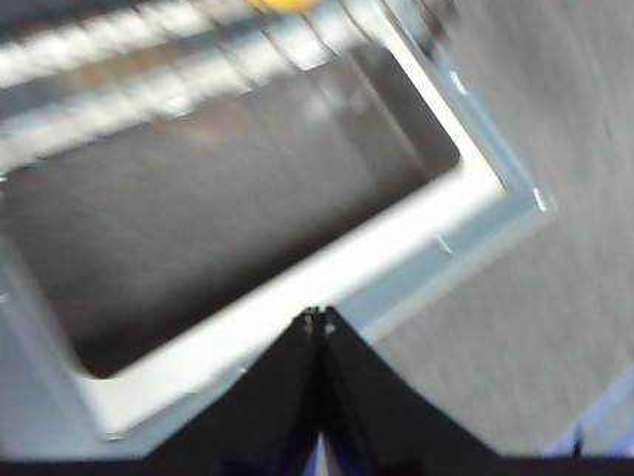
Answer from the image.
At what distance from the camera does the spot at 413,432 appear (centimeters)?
8.5 centimeters
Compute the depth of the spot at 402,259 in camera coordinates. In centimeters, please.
31.4 centimeters
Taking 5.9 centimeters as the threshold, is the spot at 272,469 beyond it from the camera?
yes
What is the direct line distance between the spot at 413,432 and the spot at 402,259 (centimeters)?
23.1 centimeters
